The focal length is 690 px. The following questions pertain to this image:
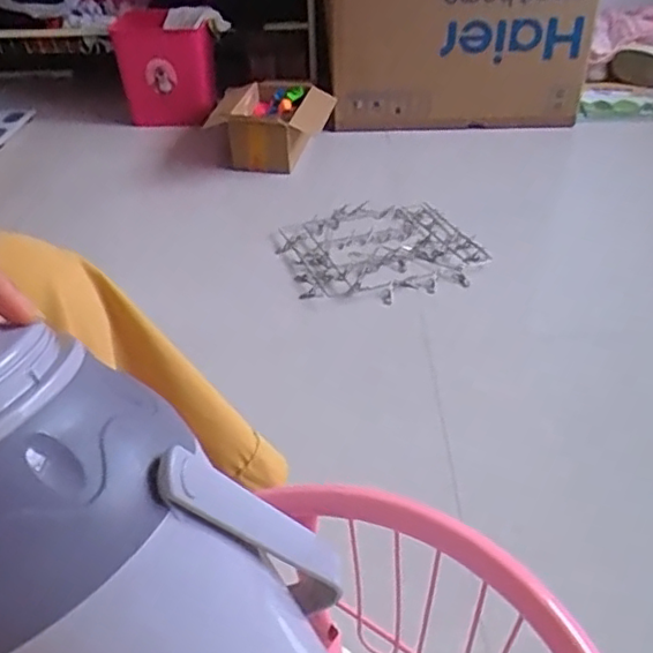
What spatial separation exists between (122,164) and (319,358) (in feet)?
3.259

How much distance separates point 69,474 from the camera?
0.798 ft

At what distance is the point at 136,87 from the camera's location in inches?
72.59

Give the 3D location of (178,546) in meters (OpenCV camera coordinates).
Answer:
(-0.058, 0.086, 0.268)

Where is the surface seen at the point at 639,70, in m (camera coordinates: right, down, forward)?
(1.002, -0.817, 2.191)

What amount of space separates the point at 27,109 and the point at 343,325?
1363 mm

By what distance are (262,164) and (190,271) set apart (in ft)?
1.065

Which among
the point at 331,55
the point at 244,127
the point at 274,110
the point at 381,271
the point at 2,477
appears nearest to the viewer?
the point at 2,477

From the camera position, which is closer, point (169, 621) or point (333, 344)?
point (169, 621)

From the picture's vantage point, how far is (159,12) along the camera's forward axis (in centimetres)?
189.5

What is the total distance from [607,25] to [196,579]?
2.519 metres

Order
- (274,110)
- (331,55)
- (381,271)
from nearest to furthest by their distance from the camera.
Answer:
1. (381,271)
2. (274,110)
3. (331,55)

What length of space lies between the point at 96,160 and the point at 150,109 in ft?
0.666

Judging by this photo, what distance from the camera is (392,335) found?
1.125 m

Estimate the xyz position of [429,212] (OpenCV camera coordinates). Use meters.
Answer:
(0.209, -0.230, 1.388)

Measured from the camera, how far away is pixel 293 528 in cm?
33.3

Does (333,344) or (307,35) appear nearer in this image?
(333,344)

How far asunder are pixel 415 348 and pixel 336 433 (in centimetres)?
19.5

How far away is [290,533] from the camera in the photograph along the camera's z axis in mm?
329

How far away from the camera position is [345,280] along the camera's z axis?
1.216 metres

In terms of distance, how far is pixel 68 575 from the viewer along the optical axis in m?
0.235

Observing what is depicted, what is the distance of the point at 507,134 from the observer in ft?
6.021

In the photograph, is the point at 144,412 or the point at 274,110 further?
the point at 274,110
